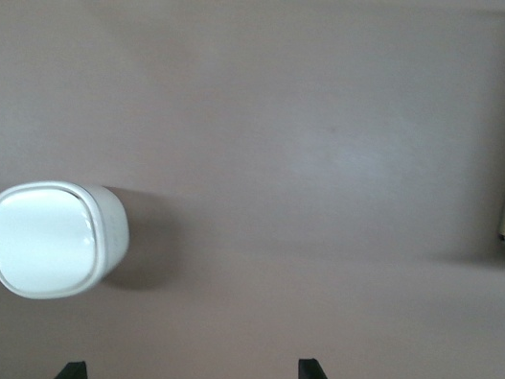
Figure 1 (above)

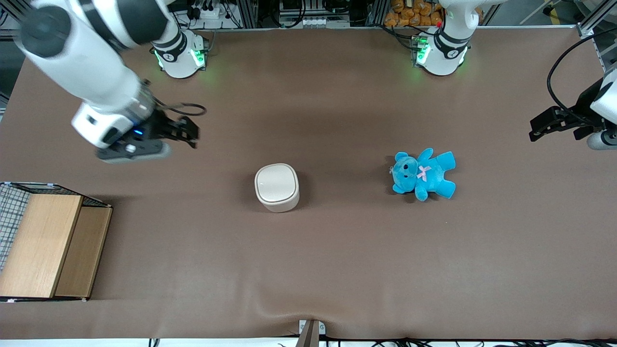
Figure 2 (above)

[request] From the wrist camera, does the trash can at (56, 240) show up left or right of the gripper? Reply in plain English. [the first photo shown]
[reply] Hmm, left.
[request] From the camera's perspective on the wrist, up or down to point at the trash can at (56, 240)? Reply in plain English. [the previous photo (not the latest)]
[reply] I'd say up.
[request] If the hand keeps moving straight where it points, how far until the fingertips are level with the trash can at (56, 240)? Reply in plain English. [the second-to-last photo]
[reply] The trash can at (56, 240) is 245 mm ahead.
